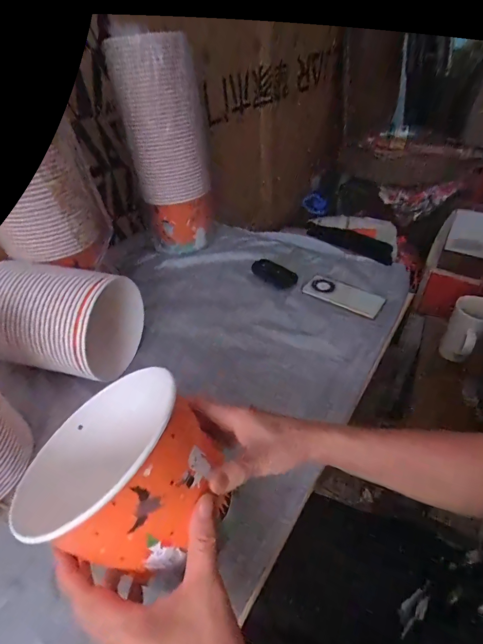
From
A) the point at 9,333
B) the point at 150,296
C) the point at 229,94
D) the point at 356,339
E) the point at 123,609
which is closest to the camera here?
the point at 123,609

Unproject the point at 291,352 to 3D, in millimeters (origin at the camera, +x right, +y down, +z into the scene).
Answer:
(88, 53, 592)

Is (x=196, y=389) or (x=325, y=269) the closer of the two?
(x=196, y=389)

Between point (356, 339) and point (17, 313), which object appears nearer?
point (17, 313)

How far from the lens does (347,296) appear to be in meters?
0.699

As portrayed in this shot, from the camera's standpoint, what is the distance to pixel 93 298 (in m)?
0.524

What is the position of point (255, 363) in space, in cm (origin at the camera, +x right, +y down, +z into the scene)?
(2.4, 7.0, 57.0)

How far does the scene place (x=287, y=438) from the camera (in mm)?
330

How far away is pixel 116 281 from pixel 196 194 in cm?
32.9

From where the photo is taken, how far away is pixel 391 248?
3.711 ft

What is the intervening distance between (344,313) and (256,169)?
0.699 m

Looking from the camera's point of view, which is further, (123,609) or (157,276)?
(157,276)

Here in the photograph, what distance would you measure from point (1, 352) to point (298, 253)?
2.033 ft

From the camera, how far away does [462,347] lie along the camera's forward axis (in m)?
0.793

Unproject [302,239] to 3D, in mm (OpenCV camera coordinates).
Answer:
(161, -219, 899)

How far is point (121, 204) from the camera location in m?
0.795

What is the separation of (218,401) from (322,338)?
0.729 feet

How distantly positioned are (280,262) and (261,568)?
576 millimetres

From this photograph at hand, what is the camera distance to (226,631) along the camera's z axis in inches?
9.10

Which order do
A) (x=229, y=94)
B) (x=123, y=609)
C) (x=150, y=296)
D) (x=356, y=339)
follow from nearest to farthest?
(x=123, y=609), (x=356, y=339), (x=150, y=296), (x=229, y=94)

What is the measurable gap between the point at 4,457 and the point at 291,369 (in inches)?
16.18

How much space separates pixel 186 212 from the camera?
0.773 meters

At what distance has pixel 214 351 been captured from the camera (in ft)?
1.955
